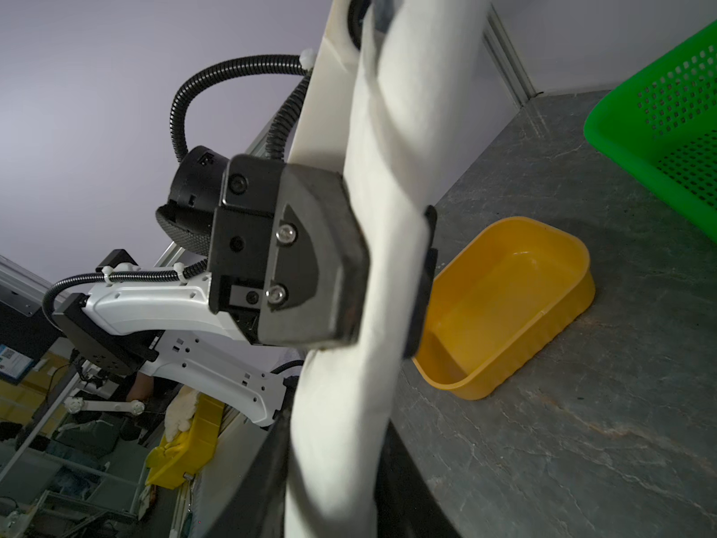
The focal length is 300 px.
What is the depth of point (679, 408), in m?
0.269
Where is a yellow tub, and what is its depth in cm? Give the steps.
Location: (501, 372)
Endpoints: (456, 257), (539, 350)
Size in pixels = sqrt((539 - 456)**2 + (350 - 257)**2) = 125 px
Physical size ~ 16.2 cm
Distance from the camera = focal length * physical size / size in pixels = 300 * 16.2 / 125 = 38.9 cm
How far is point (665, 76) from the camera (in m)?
0.370
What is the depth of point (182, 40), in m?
0.552
